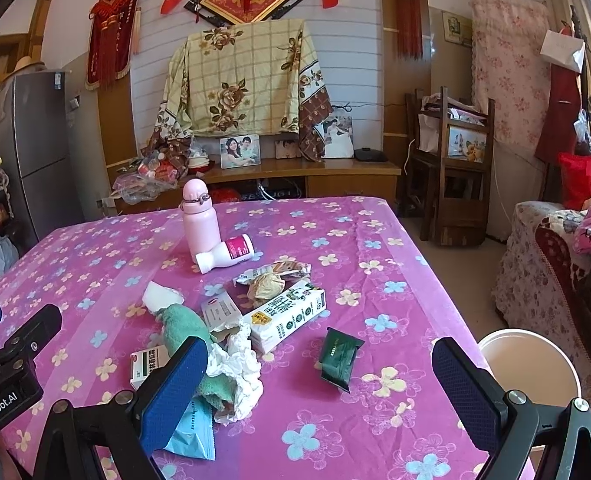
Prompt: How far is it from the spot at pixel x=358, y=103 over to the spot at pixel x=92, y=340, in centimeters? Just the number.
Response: 181.1

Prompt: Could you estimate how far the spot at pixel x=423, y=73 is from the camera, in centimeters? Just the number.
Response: 143.4

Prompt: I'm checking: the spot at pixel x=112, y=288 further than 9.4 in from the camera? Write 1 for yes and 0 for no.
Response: 1

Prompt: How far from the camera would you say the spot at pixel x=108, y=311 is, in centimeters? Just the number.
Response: 40.1

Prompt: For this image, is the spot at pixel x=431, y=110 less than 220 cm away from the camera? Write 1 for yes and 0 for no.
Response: 1

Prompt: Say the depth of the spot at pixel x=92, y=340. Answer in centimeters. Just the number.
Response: 33.4

